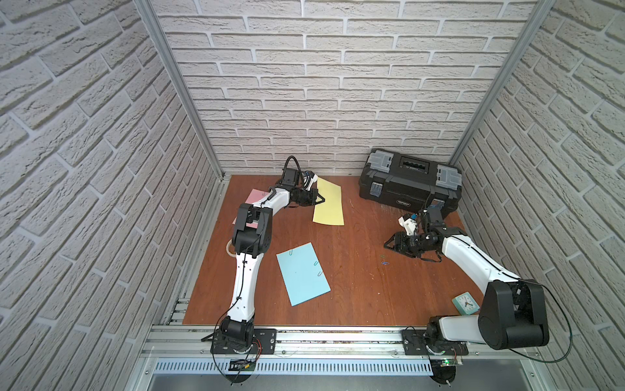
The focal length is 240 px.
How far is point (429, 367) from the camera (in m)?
0.720
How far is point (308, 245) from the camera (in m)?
0.974
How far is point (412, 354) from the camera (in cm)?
73.3
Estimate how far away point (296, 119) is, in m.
1.031
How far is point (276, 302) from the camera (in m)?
0.837
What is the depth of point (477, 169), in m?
1.022
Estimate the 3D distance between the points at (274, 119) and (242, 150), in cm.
25.0
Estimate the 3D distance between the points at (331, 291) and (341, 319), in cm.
9.8
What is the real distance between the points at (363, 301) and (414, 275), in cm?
23.0
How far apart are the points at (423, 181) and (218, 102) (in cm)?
90.0
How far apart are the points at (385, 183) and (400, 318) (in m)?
0.510
